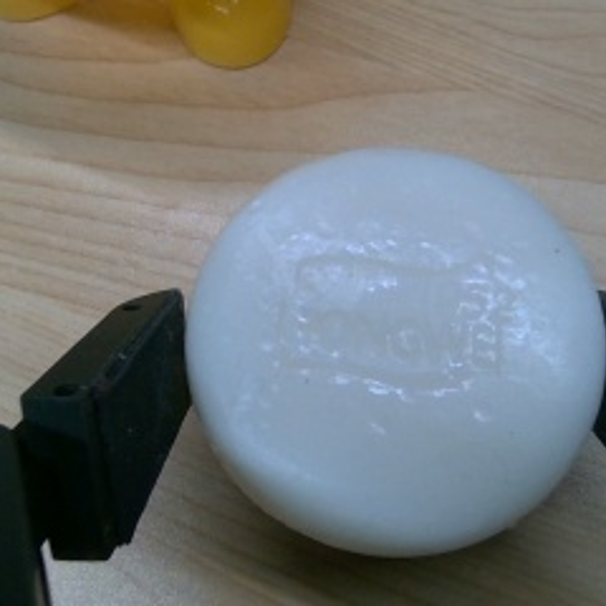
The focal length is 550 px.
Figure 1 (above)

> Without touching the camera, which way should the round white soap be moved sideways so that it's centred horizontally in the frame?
left
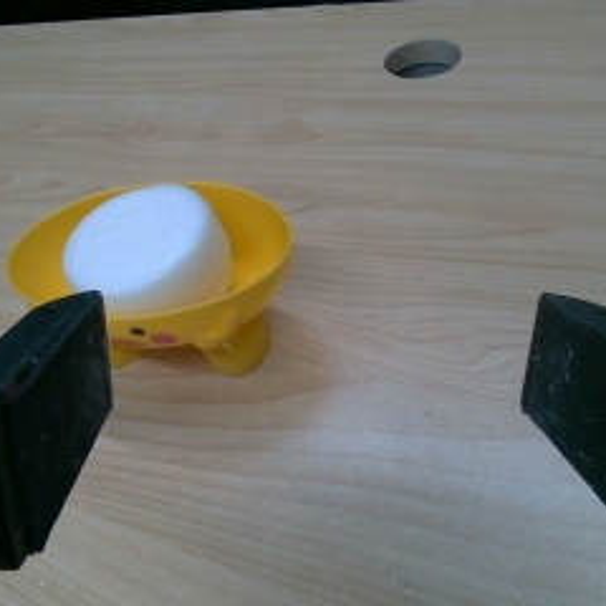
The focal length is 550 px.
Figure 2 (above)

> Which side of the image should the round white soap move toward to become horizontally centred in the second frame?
right
